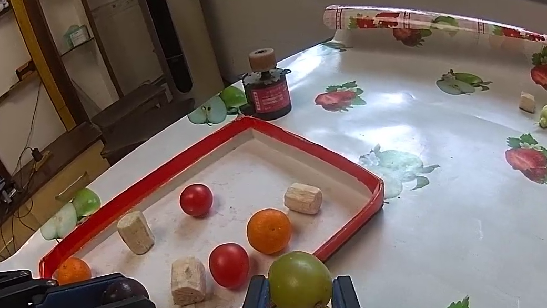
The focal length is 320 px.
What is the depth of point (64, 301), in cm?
13.3
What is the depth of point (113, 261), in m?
0.281
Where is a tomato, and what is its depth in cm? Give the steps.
Pixel: (230, 258)
Endpoints: (229, 243), (229, 288)
Span in pixels = 288 - 243 = 45 px
Real span ~ 3.4 cm
Depth = focal length * real span / span in pixels = 320 * 3.4 / 45 = 24.2 cm
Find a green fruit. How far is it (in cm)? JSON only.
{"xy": [300, 277], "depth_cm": 12.1}
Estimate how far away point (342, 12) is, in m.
0.501
